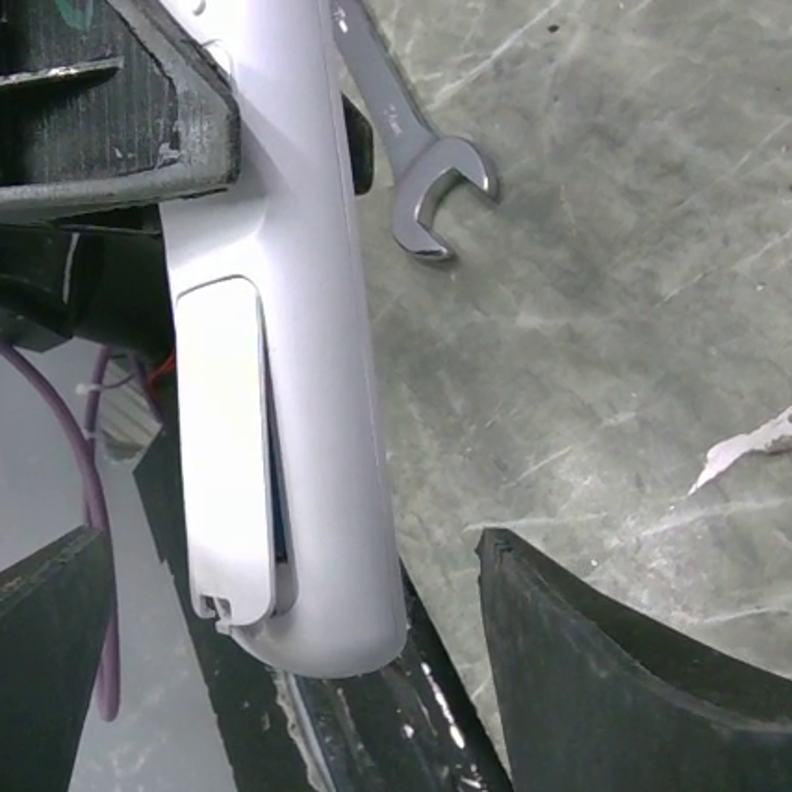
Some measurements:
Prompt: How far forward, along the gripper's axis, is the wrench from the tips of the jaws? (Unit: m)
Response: ~0.210 m

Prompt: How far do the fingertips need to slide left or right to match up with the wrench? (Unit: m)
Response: 0.050 m right

